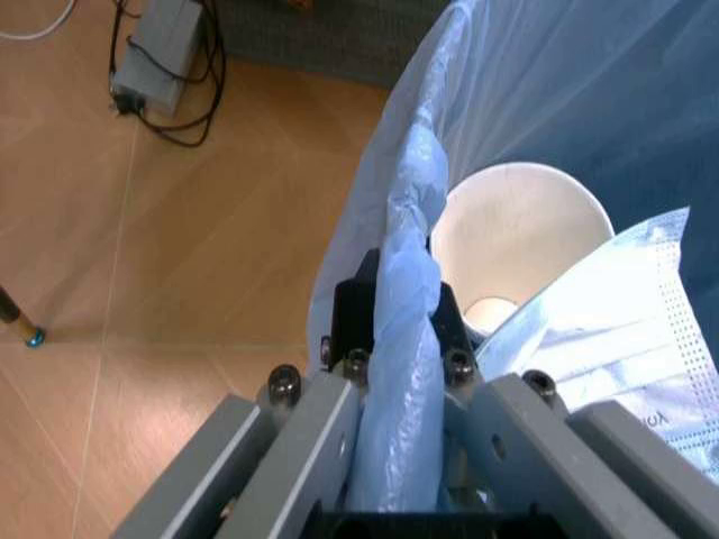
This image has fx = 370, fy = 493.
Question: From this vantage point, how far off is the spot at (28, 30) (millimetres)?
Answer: Looks like 893 millimetres.

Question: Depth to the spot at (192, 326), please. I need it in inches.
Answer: Approximately 31.6 inches.

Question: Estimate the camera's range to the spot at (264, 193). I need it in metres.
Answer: About 0.923 metres from the camera.

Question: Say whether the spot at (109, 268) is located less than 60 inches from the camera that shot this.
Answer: yes

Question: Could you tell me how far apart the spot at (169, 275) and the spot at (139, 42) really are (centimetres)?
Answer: About 45.6 centimetres.

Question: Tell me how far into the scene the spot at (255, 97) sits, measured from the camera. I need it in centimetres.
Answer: Roughly 99.2 centimetres from the viewpoint.

